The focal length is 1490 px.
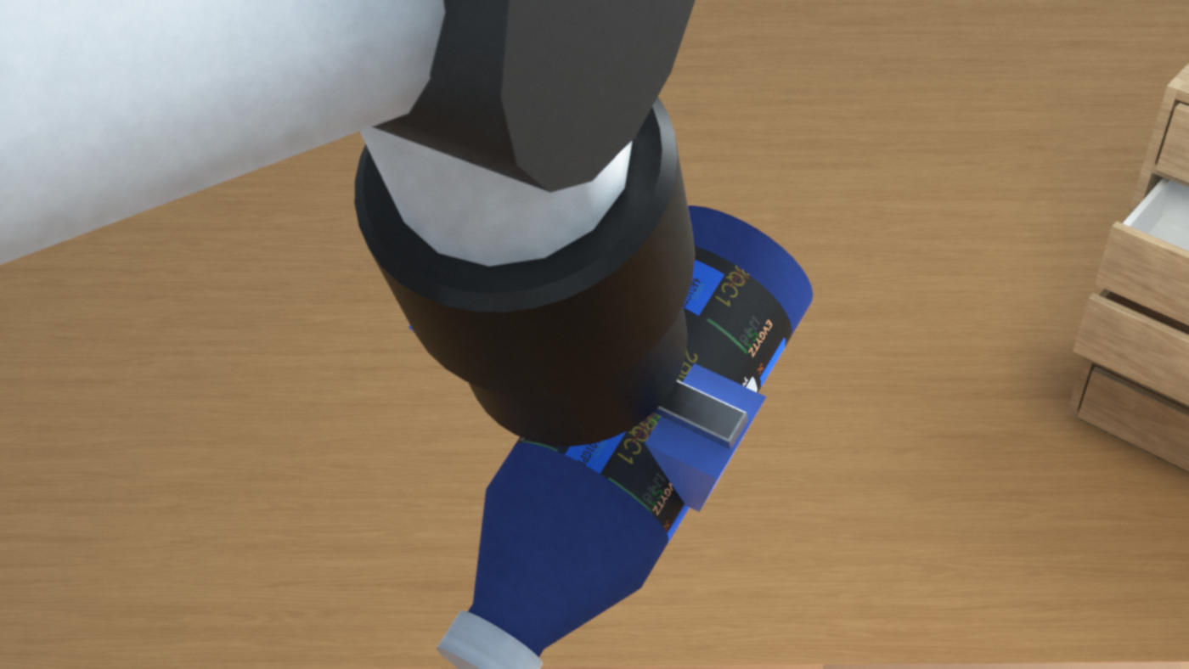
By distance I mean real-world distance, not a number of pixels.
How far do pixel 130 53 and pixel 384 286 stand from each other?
2.111 meters

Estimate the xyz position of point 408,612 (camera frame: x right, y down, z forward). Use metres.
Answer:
(-0.228, 0.342, 1.826)

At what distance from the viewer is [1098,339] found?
1.806 meters

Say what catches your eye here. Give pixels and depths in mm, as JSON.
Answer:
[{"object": "bottle", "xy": [614, 491], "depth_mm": 444}]

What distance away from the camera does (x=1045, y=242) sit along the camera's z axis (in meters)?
2.354

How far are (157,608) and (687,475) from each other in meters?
1.553

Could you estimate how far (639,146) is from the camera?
0.331 m

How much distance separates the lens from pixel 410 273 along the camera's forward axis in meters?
0.325

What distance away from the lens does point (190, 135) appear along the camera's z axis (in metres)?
0.197

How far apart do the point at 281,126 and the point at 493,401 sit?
0.587ft

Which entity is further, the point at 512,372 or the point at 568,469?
the point at 568,469

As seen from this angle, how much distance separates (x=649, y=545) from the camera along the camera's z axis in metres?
0.452

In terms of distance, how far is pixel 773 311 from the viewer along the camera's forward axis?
0.476 metres

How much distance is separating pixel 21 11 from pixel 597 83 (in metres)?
0.118

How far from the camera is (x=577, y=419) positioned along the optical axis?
38.2 cm

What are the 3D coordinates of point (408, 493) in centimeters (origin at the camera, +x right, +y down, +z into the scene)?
(-24.7, 21.1, 196.8)
